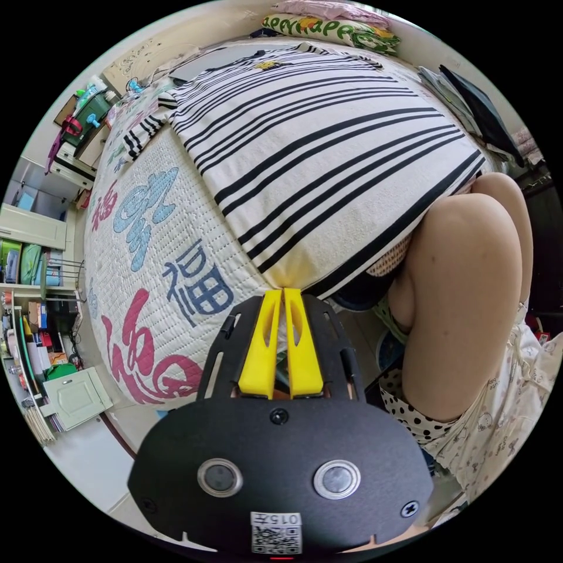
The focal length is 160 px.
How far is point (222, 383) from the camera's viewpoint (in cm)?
6.0

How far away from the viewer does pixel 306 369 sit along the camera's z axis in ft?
0.220

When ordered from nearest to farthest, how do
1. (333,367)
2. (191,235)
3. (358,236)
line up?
1. (333,367)
2. (358,236)
3. (191,235)

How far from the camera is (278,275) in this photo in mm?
177

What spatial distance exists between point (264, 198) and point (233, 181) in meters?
0.051

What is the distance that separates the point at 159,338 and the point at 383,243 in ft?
0.975

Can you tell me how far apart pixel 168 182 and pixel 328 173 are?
0.247m

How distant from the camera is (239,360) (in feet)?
0.230

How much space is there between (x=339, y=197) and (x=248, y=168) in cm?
11.7

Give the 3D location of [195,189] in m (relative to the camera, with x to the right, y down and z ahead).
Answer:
(-0.126, -0.139, 0.189)

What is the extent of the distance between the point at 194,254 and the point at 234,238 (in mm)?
57

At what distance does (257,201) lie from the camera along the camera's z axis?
16.8 centimetres

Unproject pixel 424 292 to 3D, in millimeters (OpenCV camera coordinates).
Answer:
(186, 7, 170)

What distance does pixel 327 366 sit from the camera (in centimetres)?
6.7

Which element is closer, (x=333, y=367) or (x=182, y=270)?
(x=333, y=367)

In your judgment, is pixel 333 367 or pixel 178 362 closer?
pixel 333 367

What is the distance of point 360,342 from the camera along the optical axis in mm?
695

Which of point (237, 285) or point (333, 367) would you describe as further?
point (237, 285)

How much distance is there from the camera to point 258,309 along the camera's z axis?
3.95 inches

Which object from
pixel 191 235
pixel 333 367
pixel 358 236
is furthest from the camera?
pixel 191 235

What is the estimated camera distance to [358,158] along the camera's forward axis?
6.00 inches

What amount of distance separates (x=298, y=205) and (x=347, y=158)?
0.093 m

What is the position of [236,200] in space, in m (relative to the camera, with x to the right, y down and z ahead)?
(-0.056, -0.100, 0.171)
